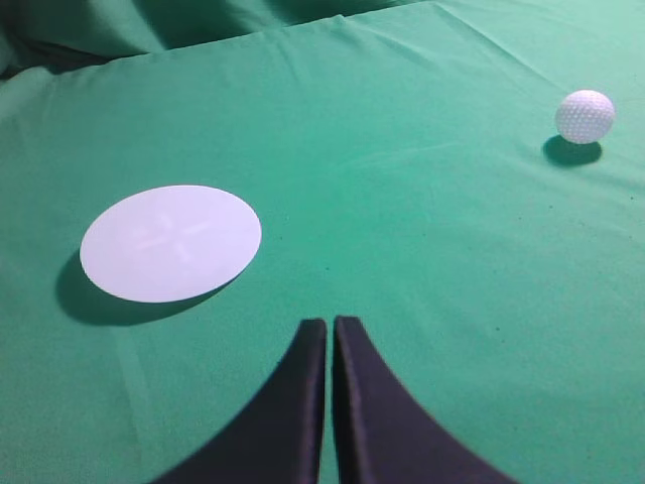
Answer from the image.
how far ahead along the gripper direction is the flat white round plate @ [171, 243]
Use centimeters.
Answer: 21.2 centimeters.
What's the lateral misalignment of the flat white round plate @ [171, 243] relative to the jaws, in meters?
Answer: 0.107 meters left.
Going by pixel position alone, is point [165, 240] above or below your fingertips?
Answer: Above.
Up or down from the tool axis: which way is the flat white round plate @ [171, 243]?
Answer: Down.
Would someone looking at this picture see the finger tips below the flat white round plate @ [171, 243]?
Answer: Yes.
